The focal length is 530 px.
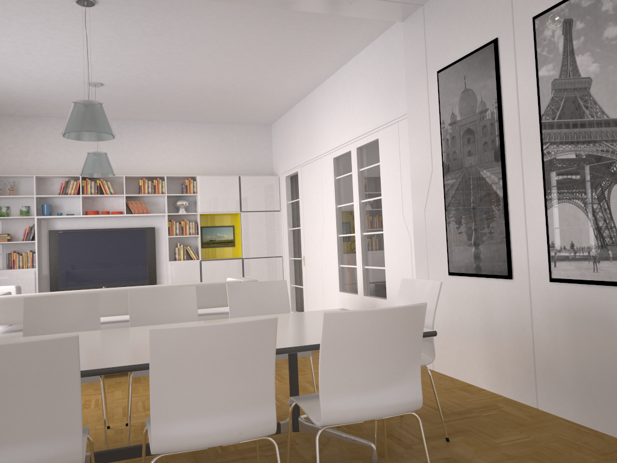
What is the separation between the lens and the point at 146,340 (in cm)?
284

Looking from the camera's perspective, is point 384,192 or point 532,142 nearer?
point 532,142

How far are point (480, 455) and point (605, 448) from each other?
0.69 meters

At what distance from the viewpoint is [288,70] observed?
7064 millimetres

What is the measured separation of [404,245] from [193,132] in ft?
17.8

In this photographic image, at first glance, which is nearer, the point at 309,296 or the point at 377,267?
the point at 377,267

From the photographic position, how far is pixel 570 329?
133 inches

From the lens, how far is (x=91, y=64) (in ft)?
21.3

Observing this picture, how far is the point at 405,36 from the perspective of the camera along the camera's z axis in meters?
5.18

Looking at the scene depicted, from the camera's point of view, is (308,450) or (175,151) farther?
(175,151)

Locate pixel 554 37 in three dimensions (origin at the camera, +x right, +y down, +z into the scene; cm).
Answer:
(157, -117, 342)

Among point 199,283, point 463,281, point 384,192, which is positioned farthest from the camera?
point 384,192

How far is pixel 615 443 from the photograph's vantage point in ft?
9.87

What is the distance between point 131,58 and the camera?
20.9 feet

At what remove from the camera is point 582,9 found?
10.5 ft

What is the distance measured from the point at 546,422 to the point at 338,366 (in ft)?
6.45

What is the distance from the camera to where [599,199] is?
314 centimetres

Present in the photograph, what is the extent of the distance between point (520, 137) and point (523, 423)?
1.92 m

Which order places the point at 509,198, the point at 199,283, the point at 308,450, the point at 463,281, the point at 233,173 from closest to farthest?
1. the point at 308,450
2. the point at 509,198
3. the point at 463,281
4. the point at 199,283
5. the point at 233,173

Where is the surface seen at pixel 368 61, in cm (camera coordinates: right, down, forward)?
(71, -187, 629)

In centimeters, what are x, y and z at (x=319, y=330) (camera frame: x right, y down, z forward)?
(6, 60, 294)

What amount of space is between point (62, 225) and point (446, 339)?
6736mm

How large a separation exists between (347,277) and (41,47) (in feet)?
14.9
